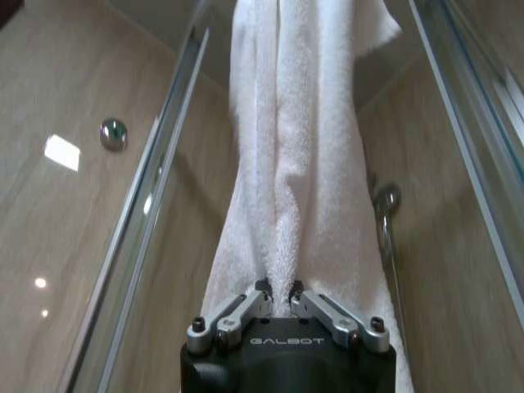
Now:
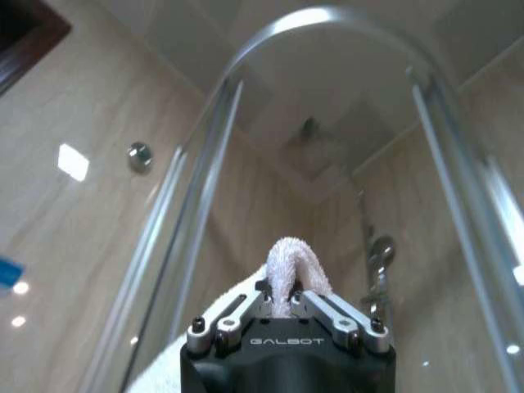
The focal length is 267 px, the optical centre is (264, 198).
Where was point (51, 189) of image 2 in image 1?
[15, 180]
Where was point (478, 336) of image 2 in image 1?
[495, 281]
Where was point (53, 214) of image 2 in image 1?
[19, 206]
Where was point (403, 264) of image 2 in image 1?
[409, 211]
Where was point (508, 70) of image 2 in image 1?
out of view
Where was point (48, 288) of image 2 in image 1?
[20, 285]
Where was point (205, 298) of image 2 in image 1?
[197, 273]
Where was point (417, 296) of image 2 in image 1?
[426, 244]
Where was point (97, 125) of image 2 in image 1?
[62, 105]
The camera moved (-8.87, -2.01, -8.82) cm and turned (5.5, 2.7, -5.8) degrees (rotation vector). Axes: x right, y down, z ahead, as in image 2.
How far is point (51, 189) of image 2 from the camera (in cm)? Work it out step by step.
In image 1: (15, 180)
Lens distortion: small
Corrected for the turn = (15, 180) rotated by (-5.5, -2.7, 5.8) degrees = (-6, 179)
Shift in x = -6 - 51 = -57 px
Pixels from centre = -6 - 264 = -270 px
Depth = (focal length * move right - pixels from centre * move ahead) / shift = (267 * (-8.87) - (-270) * (-8.82)) / (-57) = (-2368.29 - 2381.4) / (-57) = -4749.69 / (-57) = 83.3 cm
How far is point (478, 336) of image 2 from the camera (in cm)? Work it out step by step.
In image 1: (495, 281)
Lens distortion: small, but non-square pixels can throw off triangulation
Depth ~ 79.6 cm
